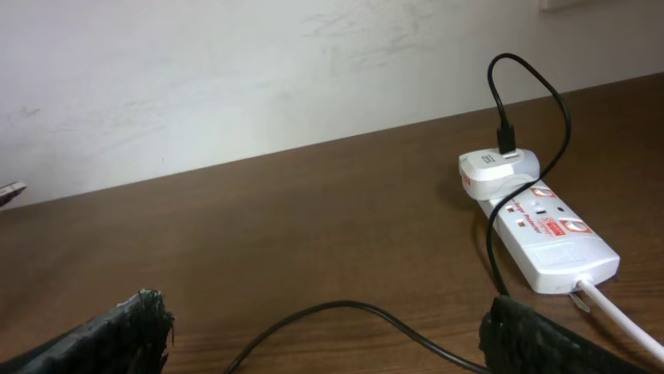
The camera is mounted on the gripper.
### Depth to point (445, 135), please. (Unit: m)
about 0.545m

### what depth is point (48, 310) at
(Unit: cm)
about 38.8cm

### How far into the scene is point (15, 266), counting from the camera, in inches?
about 19.4in

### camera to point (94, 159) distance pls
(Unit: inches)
about 25.6in

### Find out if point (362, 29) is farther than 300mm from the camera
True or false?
true

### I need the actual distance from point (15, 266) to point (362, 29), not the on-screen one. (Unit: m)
about 0.637m

